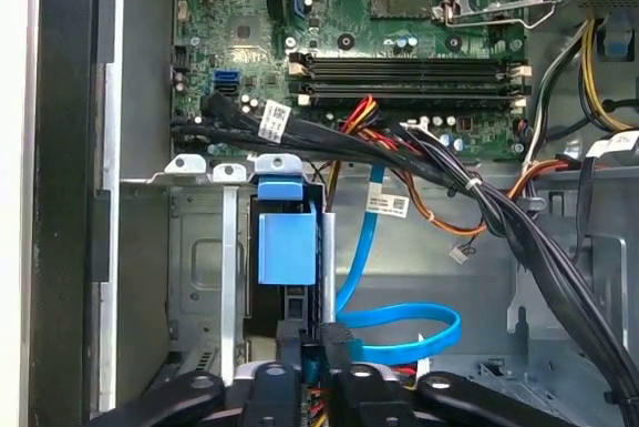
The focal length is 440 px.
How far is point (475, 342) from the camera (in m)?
0.313
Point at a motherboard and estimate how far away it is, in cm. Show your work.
Position in the image: (310, 2)
Endpoints: (175, 31), (524, 31)
Apparent span = 524 - 175 = 349 px
Actual span ≈ 24.3 cm
Depth = focal length · actual span / apparent span = 440 · 24.3 / 349 = 30.6 cm
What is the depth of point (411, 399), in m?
0.106
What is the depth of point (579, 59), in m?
0.303
